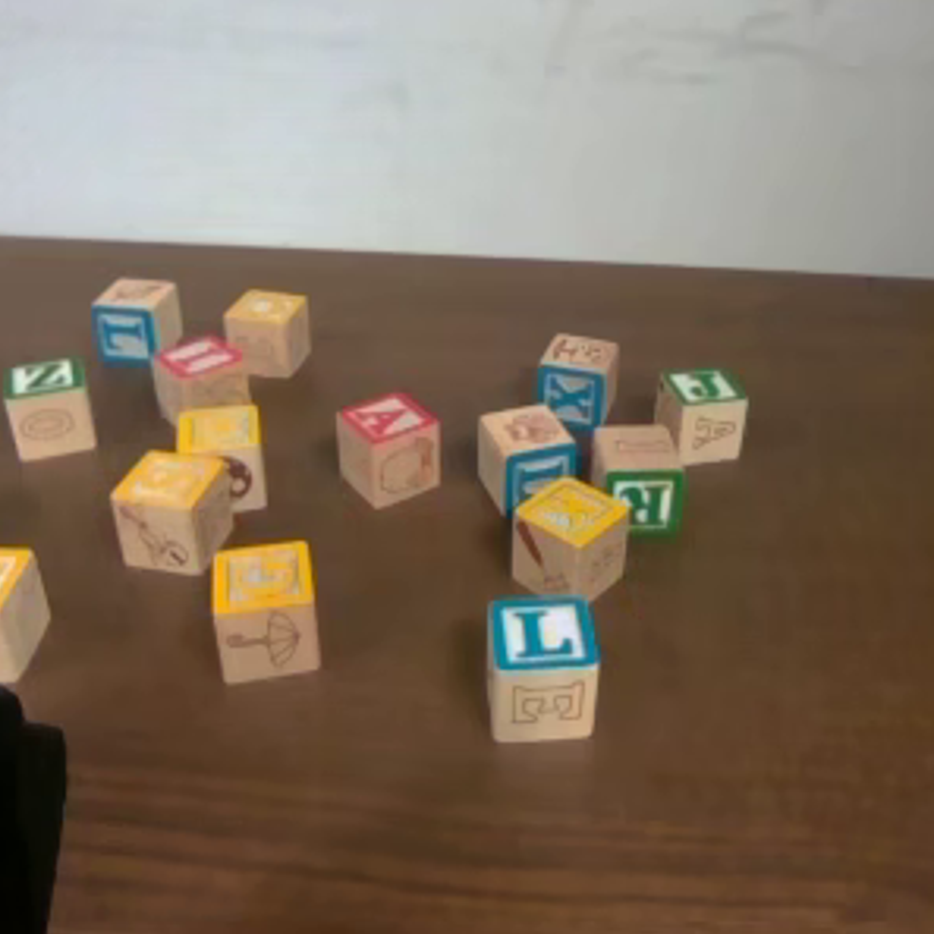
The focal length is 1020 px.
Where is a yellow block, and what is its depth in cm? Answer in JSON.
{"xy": [262, 580], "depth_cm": 32.4}
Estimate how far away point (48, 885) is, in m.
0.093
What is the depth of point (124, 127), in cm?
60.5
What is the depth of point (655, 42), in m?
0.574
